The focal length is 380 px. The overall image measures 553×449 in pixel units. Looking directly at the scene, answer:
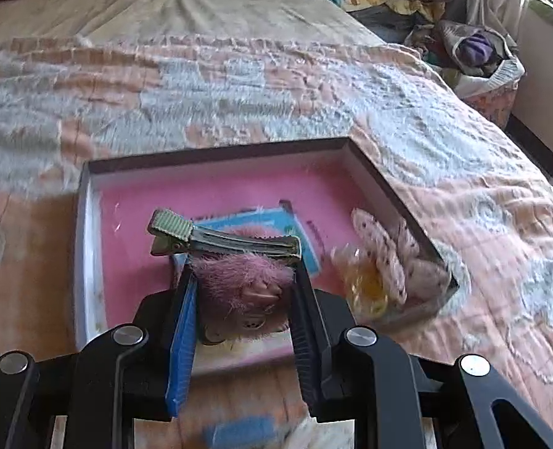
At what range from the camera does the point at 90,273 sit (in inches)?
11.49

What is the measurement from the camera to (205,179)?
39.6cm

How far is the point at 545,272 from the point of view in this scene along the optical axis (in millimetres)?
384

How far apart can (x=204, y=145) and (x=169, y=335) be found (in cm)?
38.9

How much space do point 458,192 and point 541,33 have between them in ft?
5.161

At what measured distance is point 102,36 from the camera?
0.629 meters

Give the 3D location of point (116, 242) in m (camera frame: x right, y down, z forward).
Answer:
(-0.145, 0.019, 0.325)

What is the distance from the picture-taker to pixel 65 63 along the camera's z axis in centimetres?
52.2

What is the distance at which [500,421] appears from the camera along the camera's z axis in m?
0.059

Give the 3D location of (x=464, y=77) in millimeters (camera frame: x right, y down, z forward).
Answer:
(786, -571, 1335)

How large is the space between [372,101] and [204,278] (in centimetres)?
57.0

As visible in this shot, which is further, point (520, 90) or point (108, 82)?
point (520, 90)

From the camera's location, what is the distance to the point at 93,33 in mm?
636

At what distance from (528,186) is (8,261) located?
0.666m

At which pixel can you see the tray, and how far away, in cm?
(86, 249), 30.0 cm

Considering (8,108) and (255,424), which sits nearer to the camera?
(255,424)

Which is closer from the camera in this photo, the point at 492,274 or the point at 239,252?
the point at 239,252

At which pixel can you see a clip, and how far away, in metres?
(224, 241), 0.124 metres

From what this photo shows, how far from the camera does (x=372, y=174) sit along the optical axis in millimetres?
408
